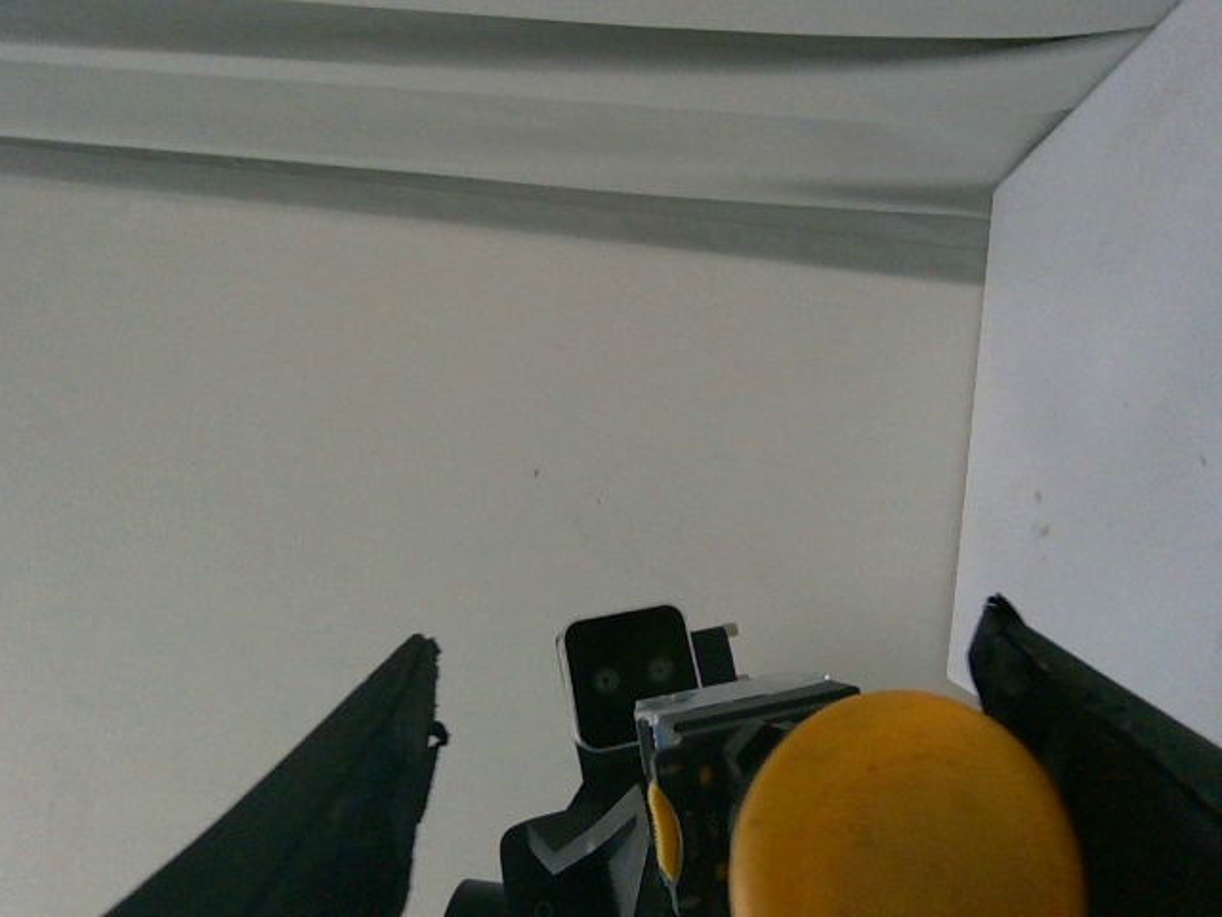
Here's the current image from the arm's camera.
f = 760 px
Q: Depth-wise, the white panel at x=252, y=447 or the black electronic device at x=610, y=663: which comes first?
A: The black electronic device.
